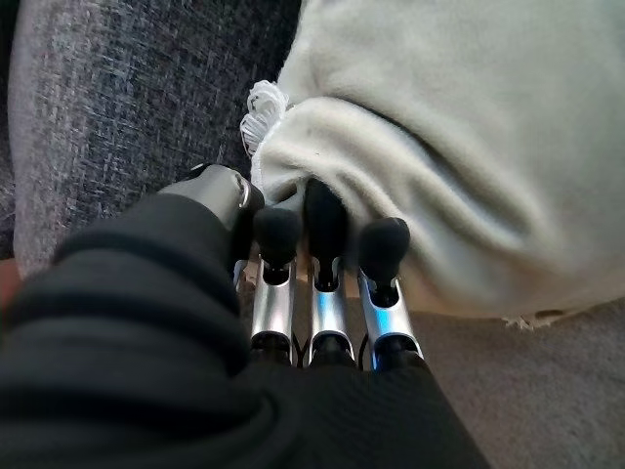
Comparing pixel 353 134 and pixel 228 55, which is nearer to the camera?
pixel 353 134

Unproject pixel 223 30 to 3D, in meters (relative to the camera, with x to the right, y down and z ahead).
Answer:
(-0.037, -0.098, 0.166)

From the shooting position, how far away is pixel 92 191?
15.5cm

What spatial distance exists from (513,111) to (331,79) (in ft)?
0.204

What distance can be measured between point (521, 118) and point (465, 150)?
1.7 cm

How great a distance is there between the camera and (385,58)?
109mm

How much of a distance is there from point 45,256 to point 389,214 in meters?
0.176

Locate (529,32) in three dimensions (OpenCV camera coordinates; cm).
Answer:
(6.9, -5.2, 9.0)

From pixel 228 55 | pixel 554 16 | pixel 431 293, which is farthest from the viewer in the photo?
pixel 228 55

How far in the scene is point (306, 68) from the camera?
0.436 ft

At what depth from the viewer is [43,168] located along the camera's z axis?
172 mm

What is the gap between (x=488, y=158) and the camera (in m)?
0.102

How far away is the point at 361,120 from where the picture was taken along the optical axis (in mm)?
111

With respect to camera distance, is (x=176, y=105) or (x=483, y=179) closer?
(x=483, y=179)

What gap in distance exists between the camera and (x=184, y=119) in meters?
0.165

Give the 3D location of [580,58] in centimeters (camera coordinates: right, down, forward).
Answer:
(8.4, -4.4, 8.9)

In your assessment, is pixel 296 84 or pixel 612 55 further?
pixel 296 84

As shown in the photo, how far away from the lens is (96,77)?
0.151 m

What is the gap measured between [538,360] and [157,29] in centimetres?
41.5

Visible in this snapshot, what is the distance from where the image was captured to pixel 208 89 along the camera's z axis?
16.9 cm

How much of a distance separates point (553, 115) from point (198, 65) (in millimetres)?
154

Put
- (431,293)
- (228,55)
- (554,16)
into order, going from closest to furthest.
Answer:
(554,16) → (431,293) → (228,55)

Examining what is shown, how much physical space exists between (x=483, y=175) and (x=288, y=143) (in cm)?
7.1
